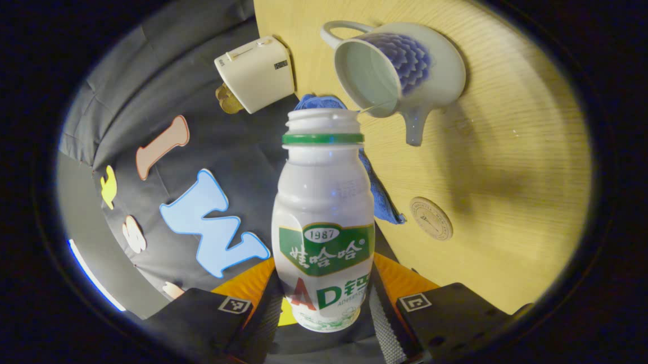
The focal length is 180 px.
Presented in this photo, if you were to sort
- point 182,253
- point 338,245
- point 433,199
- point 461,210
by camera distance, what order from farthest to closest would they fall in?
point 182,253 > point 433,199 > point 461,210 > point 338,245

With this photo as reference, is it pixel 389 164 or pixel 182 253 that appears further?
pixel 182 253

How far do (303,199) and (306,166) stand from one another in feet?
0.052

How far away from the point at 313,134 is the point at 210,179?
1.834ft

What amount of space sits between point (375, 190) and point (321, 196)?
1.016ft

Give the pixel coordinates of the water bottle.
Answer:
[322, 220]

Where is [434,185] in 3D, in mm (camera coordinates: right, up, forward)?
(145, -5, 205)

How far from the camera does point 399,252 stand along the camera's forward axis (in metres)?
0.548

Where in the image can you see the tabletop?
(523, 168)

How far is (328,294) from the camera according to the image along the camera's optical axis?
0.080 meters

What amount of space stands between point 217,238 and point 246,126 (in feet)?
1.415

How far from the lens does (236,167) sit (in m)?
0.527

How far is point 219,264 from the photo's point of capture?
501 mm

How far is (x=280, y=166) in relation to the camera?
563mm

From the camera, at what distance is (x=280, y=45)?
295 millimetres

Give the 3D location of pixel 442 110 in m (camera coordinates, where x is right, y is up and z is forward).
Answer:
(0.108, 0.073, 0.125)

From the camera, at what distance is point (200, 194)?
494mm

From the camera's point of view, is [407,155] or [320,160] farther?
[407,155]

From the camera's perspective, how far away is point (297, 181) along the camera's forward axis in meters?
0.078

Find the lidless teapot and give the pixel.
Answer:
(405,67)
